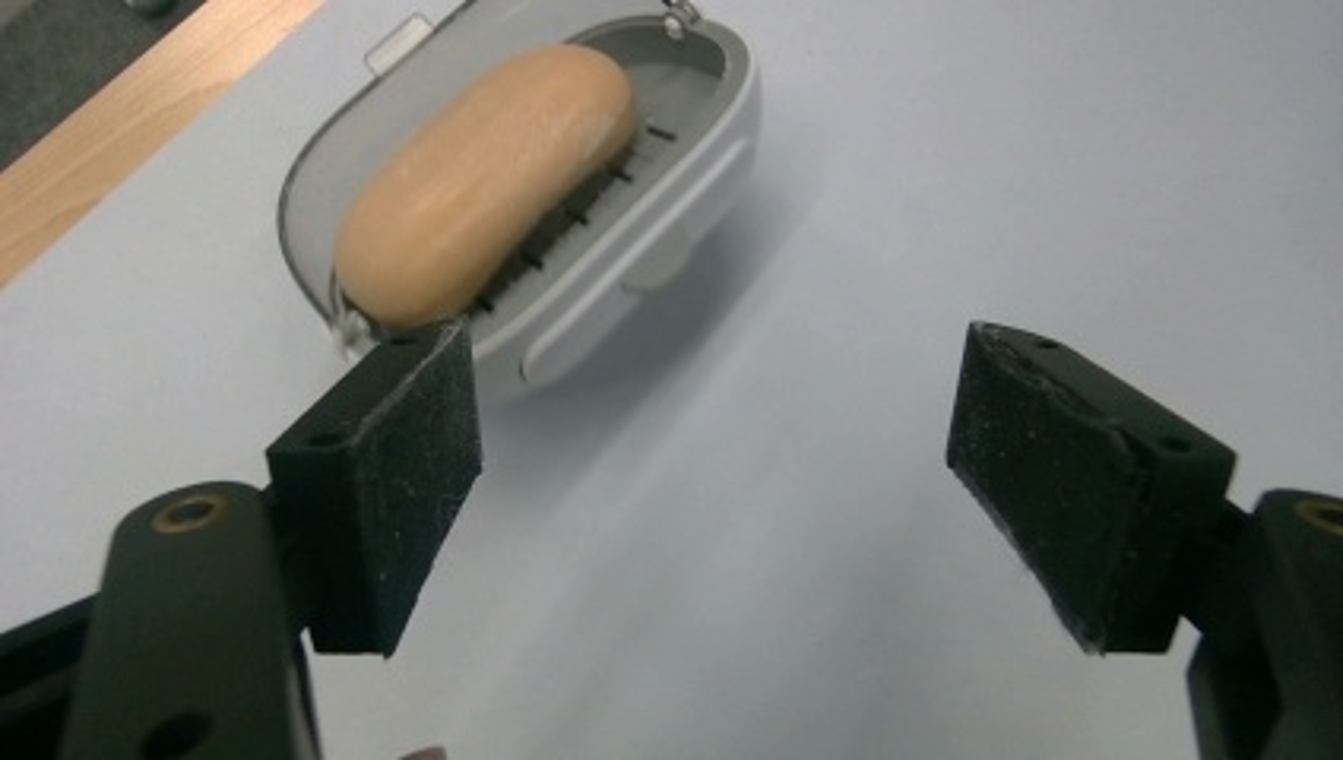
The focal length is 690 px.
1. Camera-to-soap range? Answer in cm. Answer in a sentence.
The range from the camera to the soap is 16 centimeters.
2. I'm curious how long the soap is. Answer in cm. Answer in a sentence.
Physically, the soap is about 9 centimeters in length.
